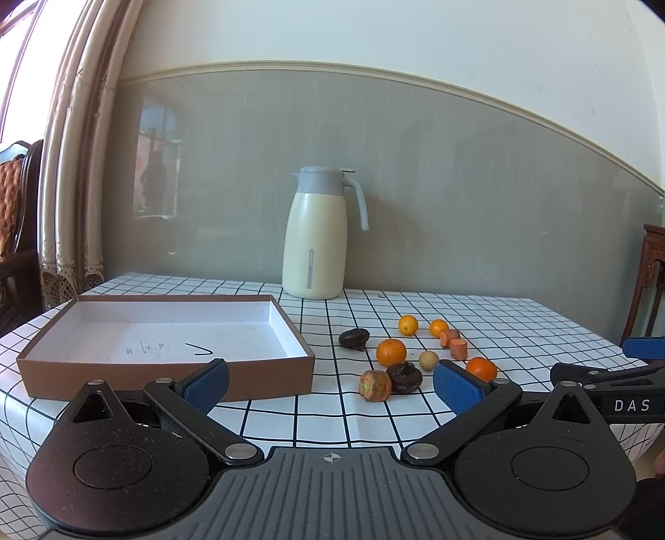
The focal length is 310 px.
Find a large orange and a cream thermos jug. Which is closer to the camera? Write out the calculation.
Large orange: pixel (391, 351), depth ~ 38.0 cm
Cream thermos jug: pixel (315, 244), depth ~ 60.9 cm
Compare the depths: 38.0 < 60.9
Answer: large orange
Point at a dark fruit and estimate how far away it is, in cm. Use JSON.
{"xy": [405, 376], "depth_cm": 33.0}
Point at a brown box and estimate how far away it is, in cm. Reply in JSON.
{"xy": [128, 342], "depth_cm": 35.5}
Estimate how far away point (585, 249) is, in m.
0.802
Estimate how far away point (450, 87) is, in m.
0.665
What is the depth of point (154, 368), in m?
0.245
